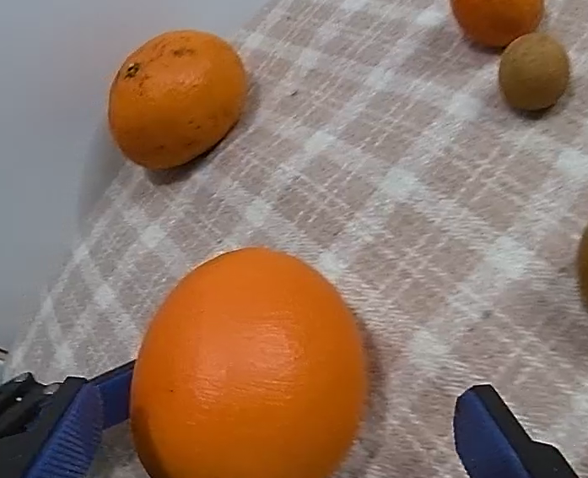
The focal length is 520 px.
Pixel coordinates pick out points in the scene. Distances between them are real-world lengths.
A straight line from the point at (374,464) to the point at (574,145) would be 5 inches long.
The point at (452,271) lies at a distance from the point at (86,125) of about 9 inches.
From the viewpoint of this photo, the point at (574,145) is 6 inches away.
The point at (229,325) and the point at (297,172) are 4 inches apart.
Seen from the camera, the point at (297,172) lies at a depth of 8 inches.
